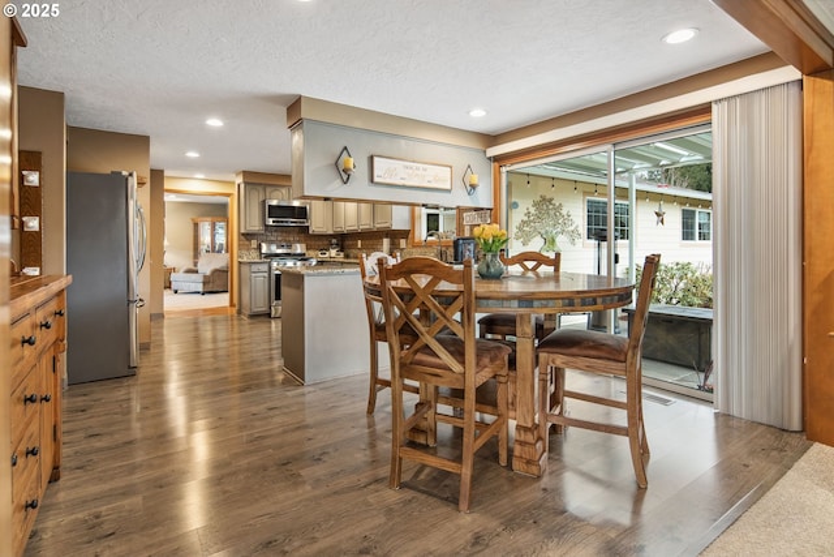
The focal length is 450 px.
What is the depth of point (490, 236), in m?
2.65
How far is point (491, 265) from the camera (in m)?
2.76
